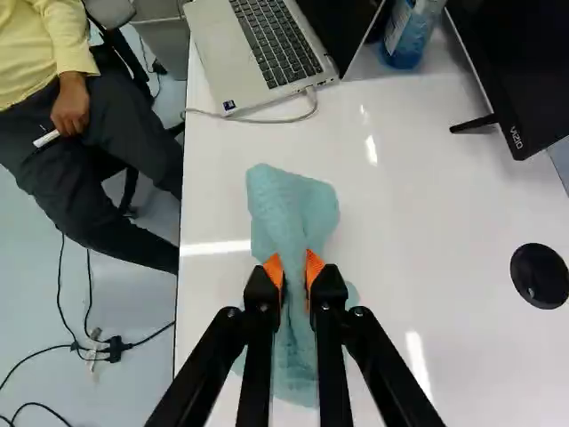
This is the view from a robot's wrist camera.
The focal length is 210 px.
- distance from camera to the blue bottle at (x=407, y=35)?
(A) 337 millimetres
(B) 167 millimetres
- A
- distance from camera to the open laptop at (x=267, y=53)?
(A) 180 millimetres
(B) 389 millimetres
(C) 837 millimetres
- B
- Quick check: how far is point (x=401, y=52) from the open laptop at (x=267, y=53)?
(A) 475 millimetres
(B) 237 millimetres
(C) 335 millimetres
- B
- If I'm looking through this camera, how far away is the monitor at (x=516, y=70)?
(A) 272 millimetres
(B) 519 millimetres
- A
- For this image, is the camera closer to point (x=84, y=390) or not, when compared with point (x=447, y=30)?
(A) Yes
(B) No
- B
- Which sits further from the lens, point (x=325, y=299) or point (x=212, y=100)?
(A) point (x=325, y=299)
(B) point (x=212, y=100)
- B
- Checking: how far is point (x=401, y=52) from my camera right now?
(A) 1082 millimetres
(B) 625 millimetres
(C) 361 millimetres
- C
